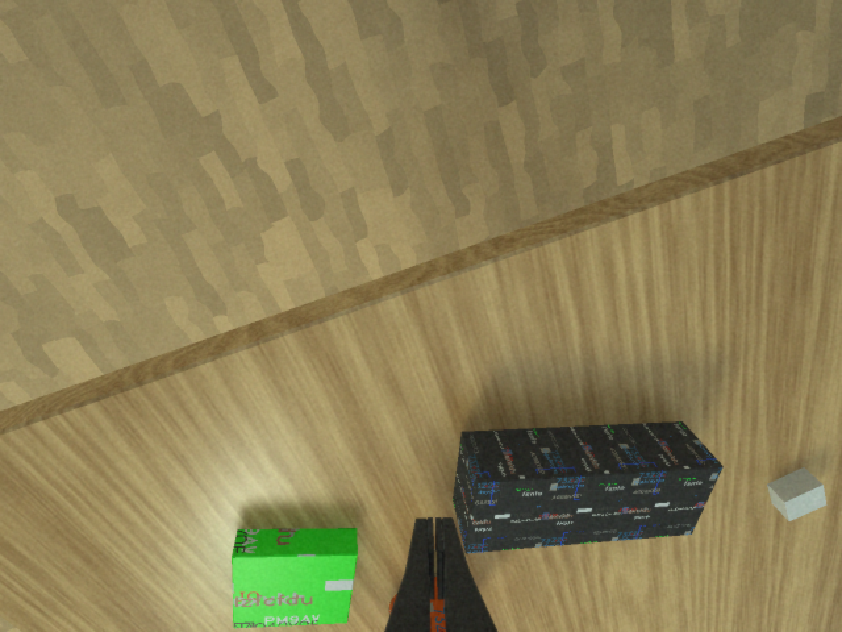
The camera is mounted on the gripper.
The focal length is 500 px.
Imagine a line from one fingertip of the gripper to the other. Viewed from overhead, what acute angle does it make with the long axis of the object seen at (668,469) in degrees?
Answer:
4 deg.
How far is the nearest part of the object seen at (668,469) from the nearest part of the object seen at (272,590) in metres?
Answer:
0.073 m.
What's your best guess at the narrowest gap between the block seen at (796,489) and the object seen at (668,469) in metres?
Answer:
0.101 m.
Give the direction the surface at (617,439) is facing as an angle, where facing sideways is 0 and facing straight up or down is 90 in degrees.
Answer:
0 deg.
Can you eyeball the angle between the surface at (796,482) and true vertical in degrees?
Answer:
0 deg.
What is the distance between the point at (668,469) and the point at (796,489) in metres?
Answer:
0.167 m.
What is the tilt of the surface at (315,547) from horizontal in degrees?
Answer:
90 deg.
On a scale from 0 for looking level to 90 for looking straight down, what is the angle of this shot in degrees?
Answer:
60 deg.
